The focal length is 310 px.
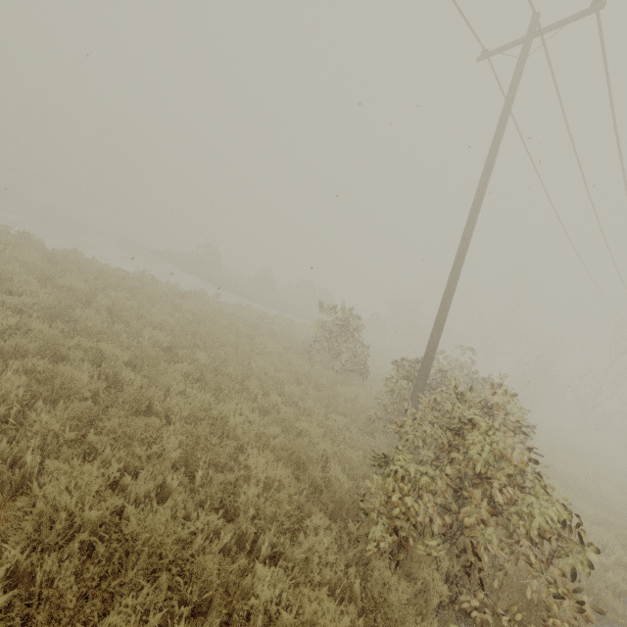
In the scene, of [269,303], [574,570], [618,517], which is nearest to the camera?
[574,570]

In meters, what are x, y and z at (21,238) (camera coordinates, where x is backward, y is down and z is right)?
(-11.88, -2.84, -11.08)

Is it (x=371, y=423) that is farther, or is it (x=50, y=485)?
(x=371, y=423)

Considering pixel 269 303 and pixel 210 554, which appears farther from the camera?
pixel 269 303

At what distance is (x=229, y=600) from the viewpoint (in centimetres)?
328

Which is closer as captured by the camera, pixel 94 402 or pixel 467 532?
pixel 467 532

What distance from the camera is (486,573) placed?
431 centimetres

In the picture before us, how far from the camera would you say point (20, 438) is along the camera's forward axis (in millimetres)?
3512

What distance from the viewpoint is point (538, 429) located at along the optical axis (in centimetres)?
1989

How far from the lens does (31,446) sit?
3.59 metres

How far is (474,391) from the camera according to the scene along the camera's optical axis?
397 inches

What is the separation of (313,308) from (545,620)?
103 ft

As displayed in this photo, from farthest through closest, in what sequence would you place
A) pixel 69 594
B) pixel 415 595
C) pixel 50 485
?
pixel 415 595, pixel 50 485, pixel 69 594

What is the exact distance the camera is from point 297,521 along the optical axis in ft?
15.1

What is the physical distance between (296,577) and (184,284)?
61.1 feet

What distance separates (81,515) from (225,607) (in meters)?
1.72

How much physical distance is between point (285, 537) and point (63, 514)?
2561 mm

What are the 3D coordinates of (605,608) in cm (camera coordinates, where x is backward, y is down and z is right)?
(-512, 483, 478)

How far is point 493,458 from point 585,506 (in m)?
8.46

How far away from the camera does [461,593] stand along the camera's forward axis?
14.8 ft

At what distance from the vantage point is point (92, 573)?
284 centimetres
